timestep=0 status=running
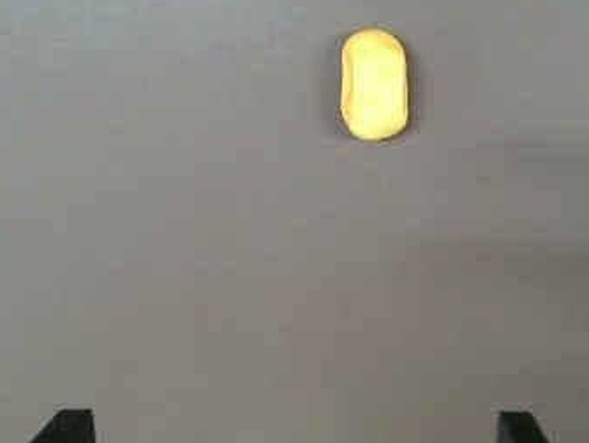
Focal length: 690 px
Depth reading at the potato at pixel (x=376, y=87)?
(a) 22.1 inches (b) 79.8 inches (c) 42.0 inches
a
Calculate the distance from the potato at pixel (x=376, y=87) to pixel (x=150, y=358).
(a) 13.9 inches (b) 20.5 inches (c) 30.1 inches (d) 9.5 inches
a
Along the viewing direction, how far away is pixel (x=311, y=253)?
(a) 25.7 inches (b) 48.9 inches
a
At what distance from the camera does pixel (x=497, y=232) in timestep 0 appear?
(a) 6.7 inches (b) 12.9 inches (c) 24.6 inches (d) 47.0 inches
c
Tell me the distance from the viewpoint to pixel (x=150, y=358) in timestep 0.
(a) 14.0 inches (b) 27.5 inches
b
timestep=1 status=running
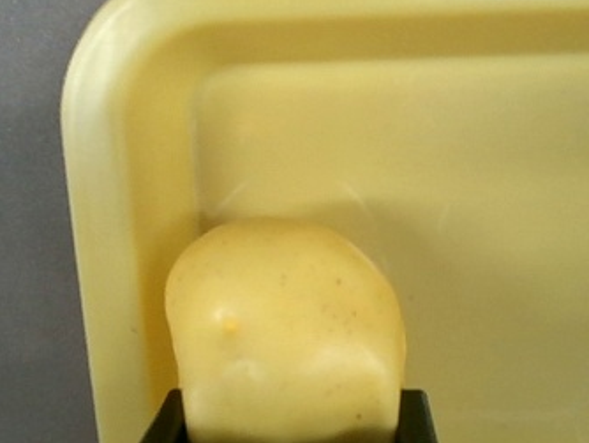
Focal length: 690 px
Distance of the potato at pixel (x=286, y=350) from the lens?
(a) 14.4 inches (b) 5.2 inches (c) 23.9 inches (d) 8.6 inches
b
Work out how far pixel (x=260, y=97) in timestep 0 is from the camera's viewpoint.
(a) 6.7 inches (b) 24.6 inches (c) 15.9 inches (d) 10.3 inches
b
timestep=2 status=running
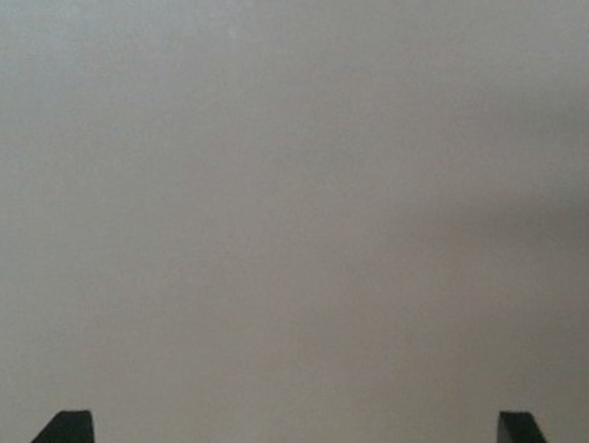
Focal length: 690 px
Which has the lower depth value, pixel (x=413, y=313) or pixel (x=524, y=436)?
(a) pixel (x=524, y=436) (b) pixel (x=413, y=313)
a
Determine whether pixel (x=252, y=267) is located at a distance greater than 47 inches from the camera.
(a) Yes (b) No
b
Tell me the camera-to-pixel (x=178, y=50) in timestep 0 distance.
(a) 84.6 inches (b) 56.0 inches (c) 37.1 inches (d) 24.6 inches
d
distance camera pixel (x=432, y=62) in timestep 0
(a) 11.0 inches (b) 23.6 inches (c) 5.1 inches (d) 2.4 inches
b
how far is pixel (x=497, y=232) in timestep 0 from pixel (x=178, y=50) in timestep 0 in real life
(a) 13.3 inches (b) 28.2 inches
a
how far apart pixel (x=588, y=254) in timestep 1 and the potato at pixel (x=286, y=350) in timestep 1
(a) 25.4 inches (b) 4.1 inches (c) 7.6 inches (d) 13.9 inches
b
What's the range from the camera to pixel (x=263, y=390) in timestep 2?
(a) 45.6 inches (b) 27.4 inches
b
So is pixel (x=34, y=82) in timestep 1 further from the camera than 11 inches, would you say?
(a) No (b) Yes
a
